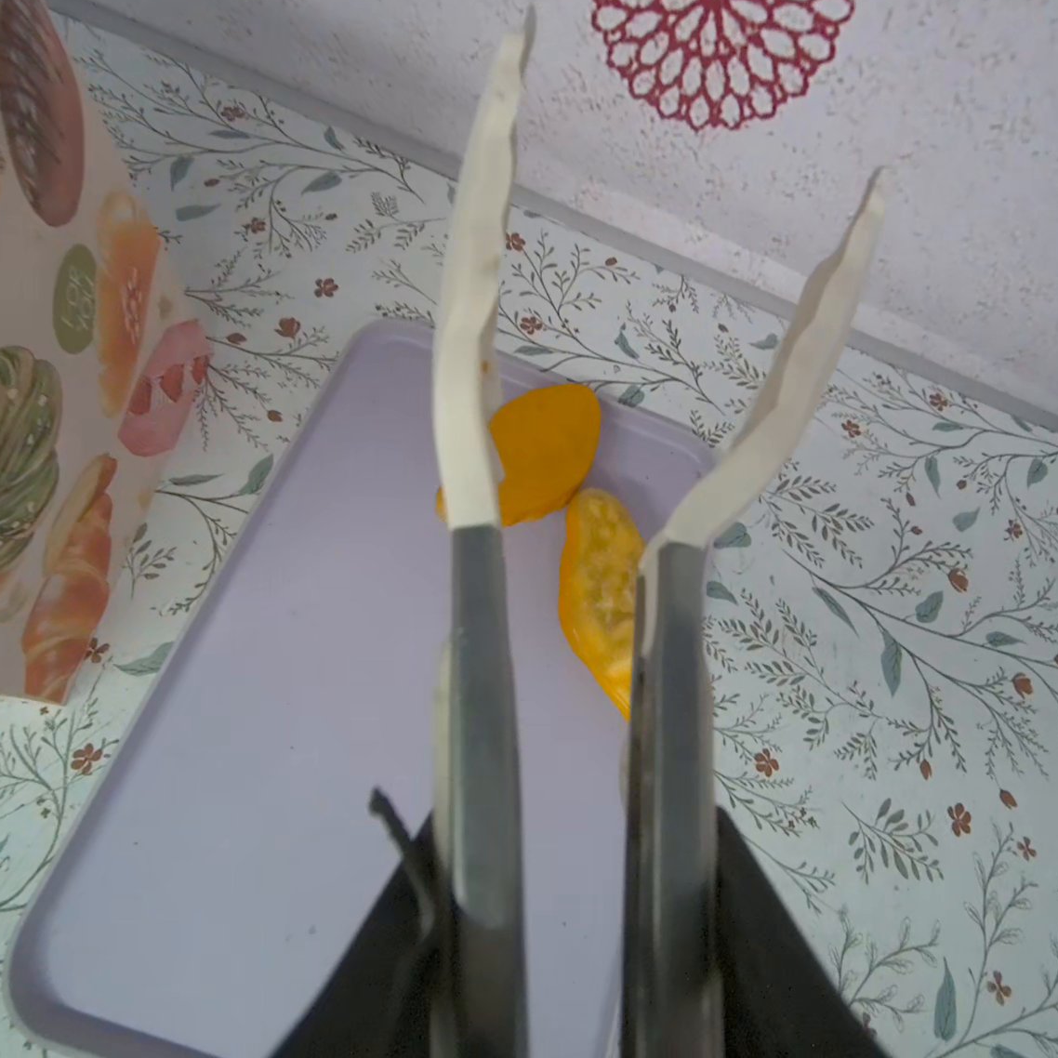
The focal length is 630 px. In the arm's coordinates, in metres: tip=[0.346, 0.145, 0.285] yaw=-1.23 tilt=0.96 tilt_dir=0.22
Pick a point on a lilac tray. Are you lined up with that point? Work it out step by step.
Lilac tray: at (225, 866)
Going straight down, the gripper lands at: (574, 842)
Offset right in the image ≈ -0.126 m
Offset up in the image ≈ -0.011 m
Image right, in the arm's axes = (cos(yaw), sin(yaw)) = (cos(-1.23), sin(-1.23)) = (0.334, -0.942)
Image up, in the arm's axes = (-sin(yaw), cos(yaw)) = (0.942, 0.334)
Move = offset right · image right + offset up · image up = -0.126 · (0.334, -0.942) + (-0.011) · (0.942, 0.334) = (-0.052, 0.115) m
New position = tip + move = (0.346, 0.145) + (-0.052, 0.115) = (0.294, 0.260) m
Length of the move = √((-0.052)² + 0.115²) = 0.126 m
Lined up (within 0.02 m)? 0.126 ≥ 0.02, so no
